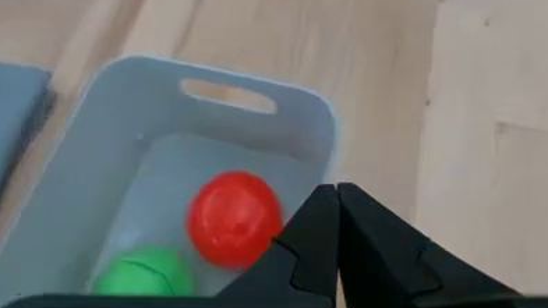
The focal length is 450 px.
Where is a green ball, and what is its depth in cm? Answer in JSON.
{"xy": [147, 273], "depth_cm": 23.1}
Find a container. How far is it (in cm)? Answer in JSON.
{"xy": [154, 137], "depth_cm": 30.7}
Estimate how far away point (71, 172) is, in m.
0.251
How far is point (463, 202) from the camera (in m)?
0.284
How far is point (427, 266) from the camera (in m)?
0.065
